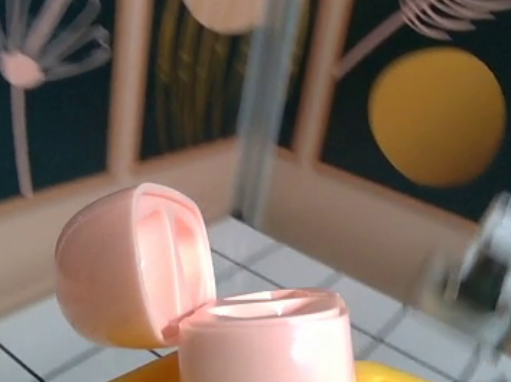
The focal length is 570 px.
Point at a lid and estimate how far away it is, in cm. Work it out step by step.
Position in the image: (133, 255)
Edge pixels: (122, 191), (145, 348)
Size in pixels = √((145 - 122)² + (348 - 191)²) = 159 px
True size ≈ 2.2 cm
Distance = focal length · true size / size in pixels = 570 · 2.2 / 159 = 7.9 cm
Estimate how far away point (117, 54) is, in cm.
62.7
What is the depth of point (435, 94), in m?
0.73
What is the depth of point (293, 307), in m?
0.07
